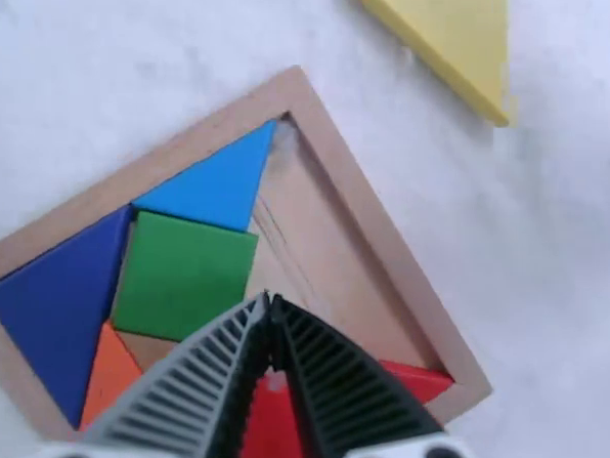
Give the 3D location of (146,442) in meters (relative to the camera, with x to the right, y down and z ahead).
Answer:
(-0.028, 0.038, 0.082)

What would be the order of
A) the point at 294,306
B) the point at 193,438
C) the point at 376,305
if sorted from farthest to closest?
the point at 376,305 > the point at 294,306 > the point at 193,438

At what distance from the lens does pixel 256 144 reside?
0.13 metres

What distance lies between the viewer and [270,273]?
0.453 feet

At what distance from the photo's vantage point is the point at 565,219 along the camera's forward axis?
0.472 feet

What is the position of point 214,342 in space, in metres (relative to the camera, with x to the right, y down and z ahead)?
(-0.021, 0.026, 0.107)

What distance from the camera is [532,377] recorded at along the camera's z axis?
15.2 centimetres

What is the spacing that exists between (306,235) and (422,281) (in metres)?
0.04

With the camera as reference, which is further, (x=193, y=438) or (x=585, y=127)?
(x=585, y=127)

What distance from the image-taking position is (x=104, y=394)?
0.13 meters

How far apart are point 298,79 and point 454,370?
0.323ft

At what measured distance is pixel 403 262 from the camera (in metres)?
0.14

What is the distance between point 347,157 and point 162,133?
0.178ft

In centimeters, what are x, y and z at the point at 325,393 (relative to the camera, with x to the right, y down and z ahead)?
(0.4, 3.4, 9.6)

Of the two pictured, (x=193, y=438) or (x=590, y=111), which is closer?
(x=193, y=438)

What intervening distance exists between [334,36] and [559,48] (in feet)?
0.21

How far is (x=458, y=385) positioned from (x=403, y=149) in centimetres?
7.4

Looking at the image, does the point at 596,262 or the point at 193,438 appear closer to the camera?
the point at 193,438

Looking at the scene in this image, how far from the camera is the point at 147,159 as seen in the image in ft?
0.43

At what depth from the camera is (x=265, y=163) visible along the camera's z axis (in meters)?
0.13

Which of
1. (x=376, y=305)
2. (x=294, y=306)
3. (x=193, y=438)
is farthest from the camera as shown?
(x=376, y=305)

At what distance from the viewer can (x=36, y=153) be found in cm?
13.1

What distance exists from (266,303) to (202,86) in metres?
0.07
